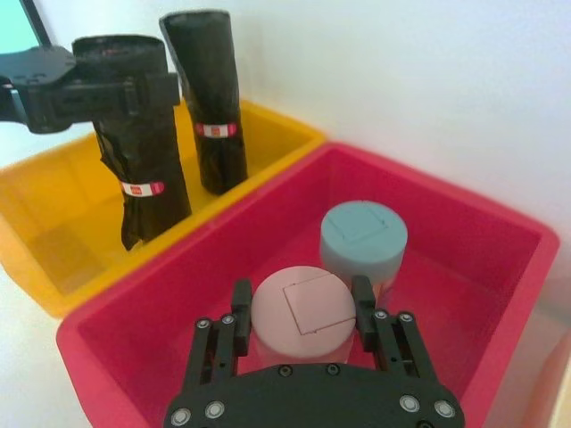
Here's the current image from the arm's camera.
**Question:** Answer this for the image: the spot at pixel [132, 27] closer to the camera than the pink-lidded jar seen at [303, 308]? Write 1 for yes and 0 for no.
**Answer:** 0

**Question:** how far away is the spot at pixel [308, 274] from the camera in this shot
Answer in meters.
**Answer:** 0.166 m

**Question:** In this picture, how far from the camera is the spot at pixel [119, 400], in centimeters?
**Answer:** 15.0 cm

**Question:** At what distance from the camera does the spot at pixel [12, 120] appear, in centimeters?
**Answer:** 18.0 cm

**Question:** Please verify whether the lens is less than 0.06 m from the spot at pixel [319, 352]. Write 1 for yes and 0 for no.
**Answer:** 0

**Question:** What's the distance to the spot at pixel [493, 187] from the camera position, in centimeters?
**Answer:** 25.2 cm

